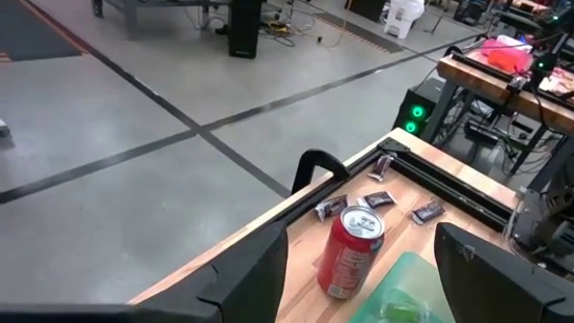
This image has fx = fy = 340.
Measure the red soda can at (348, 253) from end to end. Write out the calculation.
Physical span ~ 13.0 cm
Edge pixels: (328, 295), (370, 208)
Span in pixels = sqrt((370 - 328)**2 + (295 - 208)**2) = 97 px
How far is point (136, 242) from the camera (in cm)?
139.1
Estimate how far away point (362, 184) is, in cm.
66.0
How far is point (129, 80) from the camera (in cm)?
237.9
